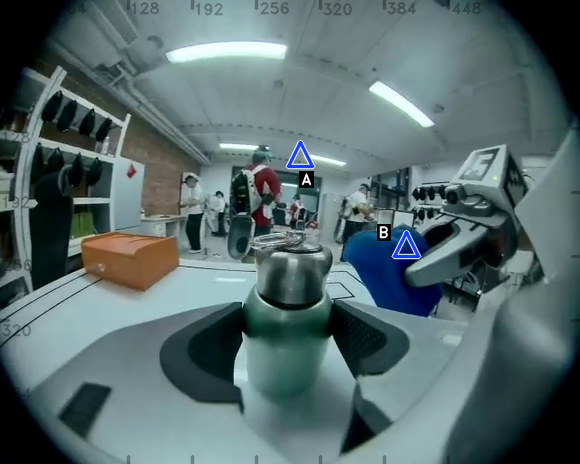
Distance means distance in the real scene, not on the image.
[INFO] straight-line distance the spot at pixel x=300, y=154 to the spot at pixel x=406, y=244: 463cm
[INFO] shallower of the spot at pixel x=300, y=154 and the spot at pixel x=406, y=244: The spot at pixel x=406, y=244
